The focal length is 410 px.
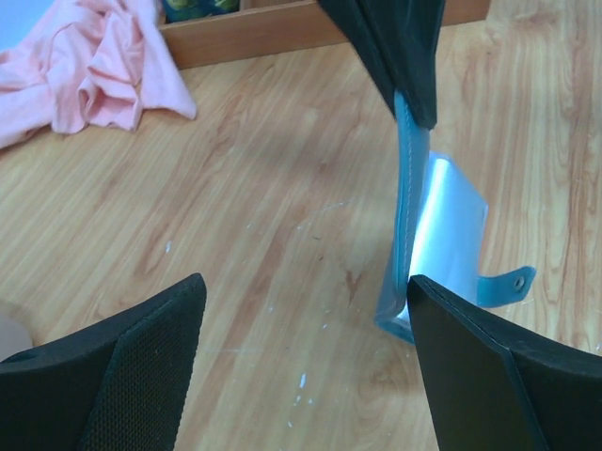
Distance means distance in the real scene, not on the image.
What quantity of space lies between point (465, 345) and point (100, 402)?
78 mm

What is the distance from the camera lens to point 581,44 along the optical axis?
0.391 metres

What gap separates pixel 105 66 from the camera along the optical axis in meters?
0.430

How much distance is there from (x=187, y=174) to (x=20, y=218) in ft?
0.510

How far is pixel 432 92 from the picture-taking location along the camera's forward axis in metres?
0.158

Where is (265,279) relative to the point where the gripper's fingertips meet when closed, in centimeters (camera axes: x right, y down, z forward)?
(-2.8, 2.0, 15.0)

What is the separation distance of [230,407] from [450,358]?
0.189 m

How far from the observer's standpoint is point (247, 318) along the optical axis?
28.4cm

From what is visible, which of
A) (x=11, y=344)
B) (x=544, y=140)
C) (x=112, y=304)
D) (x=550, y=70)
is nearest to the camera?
(x=11, y=344)

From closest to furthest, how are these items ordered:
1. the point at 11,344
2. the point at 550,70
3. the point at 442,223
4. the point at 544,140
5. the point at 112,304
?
1. the point at 442,223
2. the point at 11,344
3. the point at 112,304
4. the point at 544,140
5. the point at 550,70

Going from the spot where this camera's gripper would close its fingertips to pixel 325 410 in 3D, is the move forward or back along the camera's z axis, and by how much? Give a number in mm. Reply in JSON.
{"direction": "forward", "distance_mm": 95}

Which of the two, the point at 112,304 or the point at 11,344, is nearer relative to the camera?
the point at 11,344

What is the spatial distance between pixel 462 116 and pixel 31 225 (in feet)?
1.296

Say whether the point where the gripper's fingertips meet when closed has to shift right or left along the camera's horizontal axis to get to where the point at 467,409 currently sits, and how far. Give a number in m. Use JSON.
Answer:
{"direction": "right", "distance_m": 0.037}

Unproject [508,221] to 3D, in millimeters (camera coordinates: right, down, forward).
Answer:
(154, -3, 297)

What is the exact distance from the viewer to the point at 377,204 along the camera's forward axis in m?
0.322

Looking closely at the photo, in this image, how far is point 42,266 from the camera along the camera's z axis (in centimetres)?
33.3

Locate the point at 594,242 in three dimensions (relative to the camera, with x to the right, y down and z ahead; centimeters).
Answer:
(20.6, 1.2, 27.8)

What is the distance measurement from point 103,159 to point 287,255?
0.712ft

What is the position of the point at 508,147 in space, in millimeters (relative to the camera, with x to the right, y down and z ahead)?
(173, -65, 335)

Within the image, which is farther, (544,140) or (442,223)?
(544,140)

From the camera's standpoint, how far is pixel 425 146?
15.8 centimetres

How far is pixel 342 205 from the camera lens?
0.326 metres

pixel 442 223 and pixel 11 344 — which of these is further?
pixel 11 344

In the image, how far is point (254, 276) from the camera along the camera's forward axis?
301 mm

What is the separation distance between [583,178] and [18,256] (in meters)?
0.462

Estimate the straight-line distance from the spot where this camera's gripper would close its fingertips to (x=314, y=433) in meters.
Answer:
0.137
